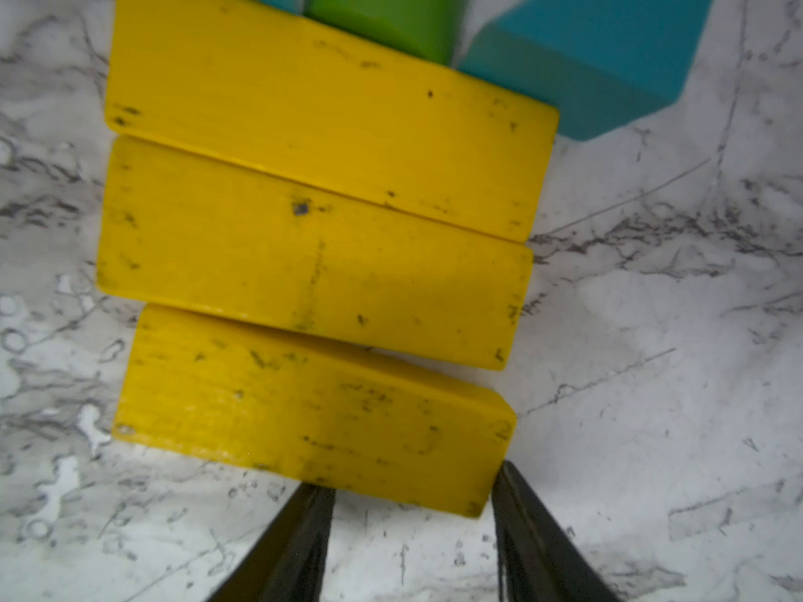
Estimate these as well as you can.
- claw tip to the green stub located at x=415, y=26 distance (centimeters): 10.5
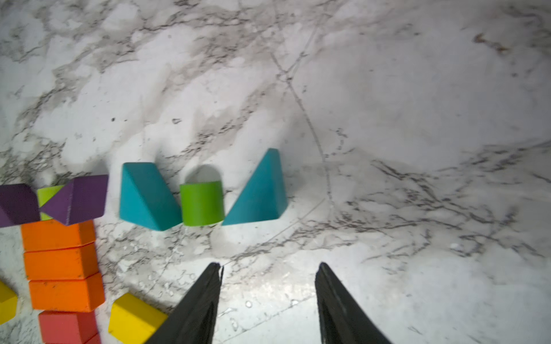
- claw tip to the teal triangle located at x=261, y=203 distance (centimeters): 4.2
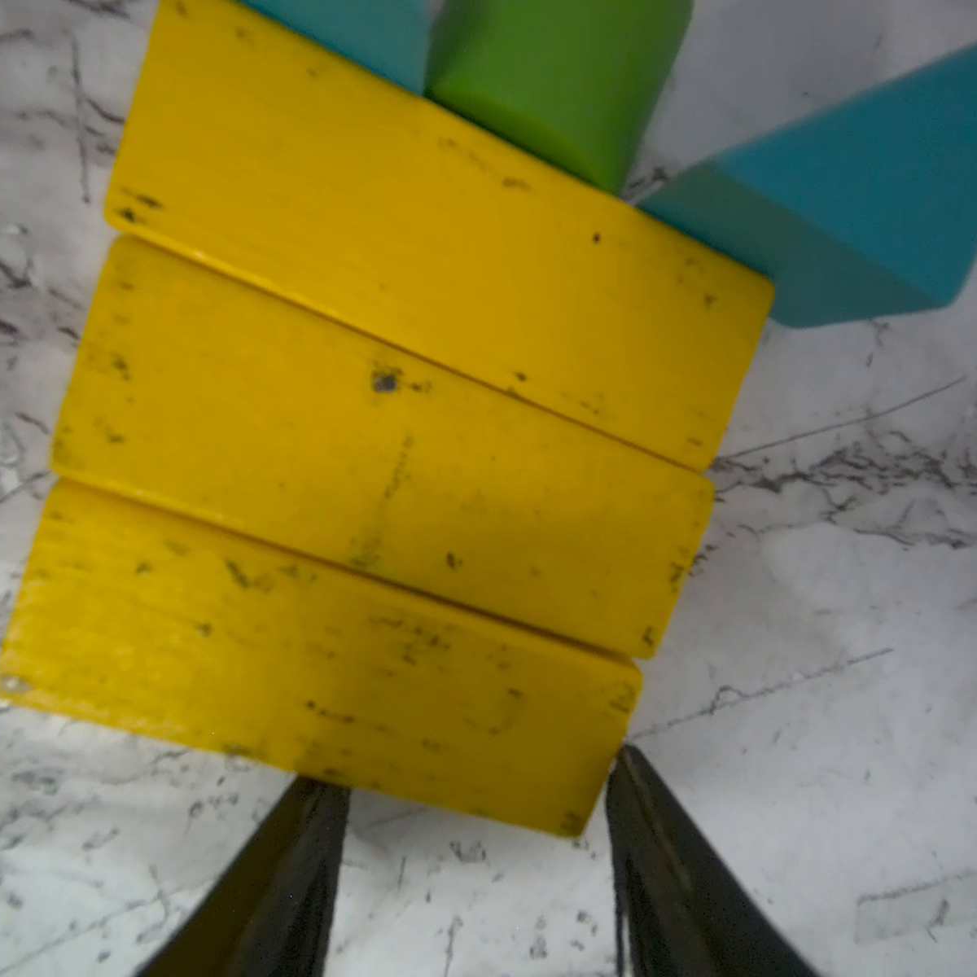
- claw tip to the green cylinder located at x=553, y=72 distance (centimeters): 10.3
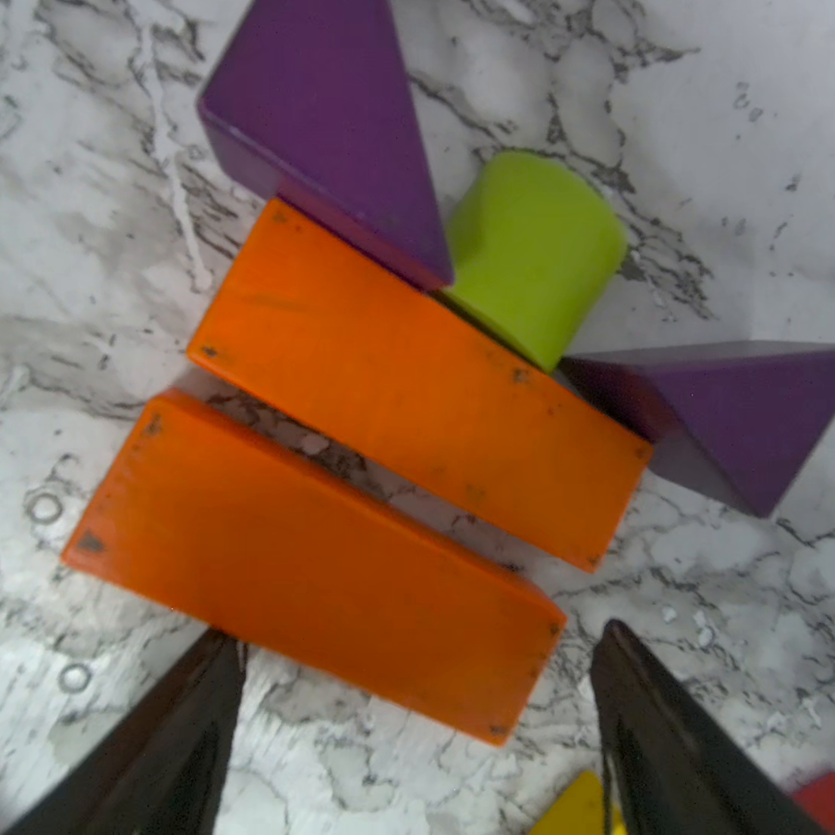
- claw tip to the purple triangle located at x=306, y=108 distance (centimeters): 8.9
